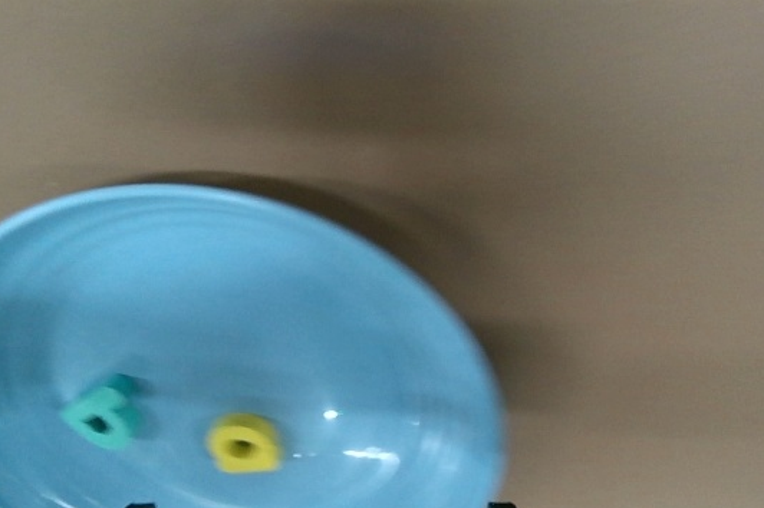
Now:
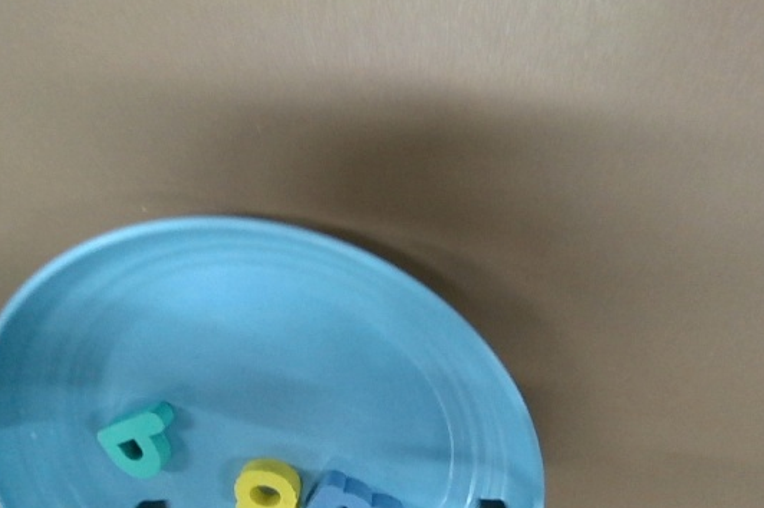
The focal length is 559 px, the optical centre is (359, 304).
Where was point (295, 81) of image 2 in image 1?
[184, 22]
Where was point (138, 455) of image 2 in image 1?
[105, 428]
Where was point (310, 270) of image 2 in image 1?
[238, 226]
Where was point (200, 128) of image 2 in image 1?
[93, 88]
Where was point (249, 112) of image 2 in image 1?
[142, 64]
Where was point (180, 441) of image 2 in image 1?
[144, 409]
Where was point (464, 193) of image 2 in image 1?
[386, 123]
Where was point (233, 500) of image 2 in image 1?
[210, 457]
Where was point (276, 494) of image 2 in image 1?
[254, 446]
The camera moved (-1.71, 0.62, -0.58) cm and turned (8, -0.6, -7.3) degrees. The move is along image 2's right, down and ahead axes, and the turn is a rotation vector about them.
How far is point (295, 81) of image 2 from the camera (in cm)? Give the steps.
In image 1: (184, 22)
Lens distortion: small
With the camera's turn undone = (184, 22) rotated by (-8, 0.6, 7.3) degrees = (231, 97)
Shift in x = 231 - 295 = -64 px
Pixels from centre = 231 - 359 = -128 px
Depth = (focal length × move right - pixels from centre × move ahead) / shift = (559 × (-1.71) - (-128) × (-0.58)) / (-64) = (-955.89 - 74.24) / (-64) = -1030.13 / (-64) = 16.1 cm
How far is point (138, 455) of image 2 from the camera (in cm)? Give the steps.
In image 1: (105, 428)
Lens distortion: small
With the camera's turn undone = (105, 428) rotated by (-8, 0.6, 7.3) degrees = (83, 477)
Shift in x = 83 - 138 = -55 px
Pixels from centre = 83 - 359 = -276 px
Depth = (focal length × move right - pixels from centre × move ahead) / shift = (559 × (-1.71) - (-276) × (-0.58)) / (-55) = (-955.89 - 160.08) / (-55) = -1115.97 / (-55) = 20.3 cm
